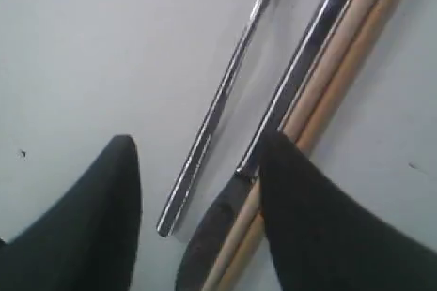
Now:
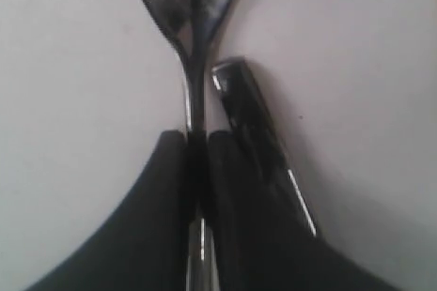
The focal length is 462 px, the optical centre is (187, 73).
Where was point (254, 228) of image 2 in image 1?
on the gripper
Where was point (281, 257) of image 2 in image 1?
on the gripper
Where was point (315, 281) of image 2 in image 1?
on the gripper
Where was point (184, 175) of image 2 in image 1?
on the gripper
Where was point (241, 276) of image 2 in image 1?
on the gripper
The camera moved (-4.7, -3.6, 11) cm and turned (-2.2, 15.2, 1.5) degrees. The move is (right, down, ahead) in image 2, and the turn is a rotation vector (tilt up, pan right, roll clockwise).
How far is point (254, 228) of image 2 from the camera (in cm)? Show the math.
Match in image 1: it moves with the camera, so can't triangulate
Estimated depth ~ 7.9 cm
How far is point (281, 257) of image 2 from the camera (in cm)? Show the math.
Match in image 1: it moves with the camera, so can't triangulate
Estimated depth ~ 7.3 cm
